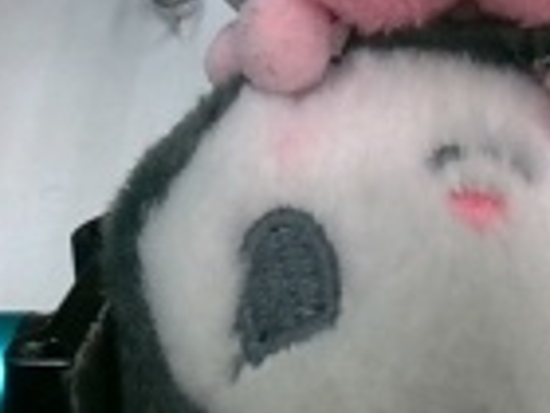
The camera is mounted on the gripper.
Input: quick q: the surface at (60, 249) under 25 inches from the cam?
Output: Yes
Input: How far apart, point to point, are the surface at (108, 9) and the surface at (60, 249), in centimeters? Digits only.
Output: 11.5
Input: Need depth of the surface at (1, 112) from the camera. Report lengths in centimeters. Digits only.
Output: 31.9
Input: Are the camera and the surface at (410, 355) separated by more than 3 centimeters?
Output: Yes
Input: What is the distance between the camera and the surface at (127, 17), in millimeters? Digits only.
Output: 348
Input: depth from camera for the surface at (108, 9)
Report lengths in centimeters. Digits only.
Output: 35.0
